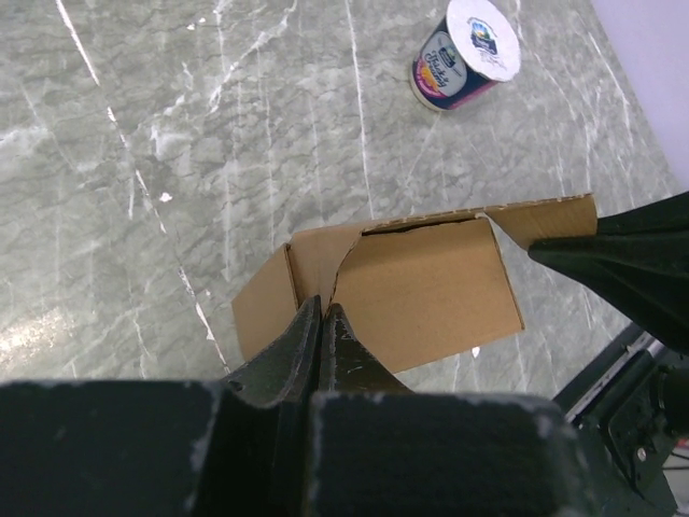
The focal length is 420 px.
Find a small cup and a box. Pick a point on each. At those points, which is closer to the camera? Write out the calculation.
Small cup: pixel (469, 54), depth ≈ 29.8 cm
Box: pixel (422, 288), depth ≈ 17.7 cm
Depths: 17.7 < 29.8
Answer: box
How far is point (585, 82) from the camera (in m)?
0.49
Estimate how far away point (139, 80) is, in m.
0.25
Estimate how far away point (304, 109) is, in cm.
30.3
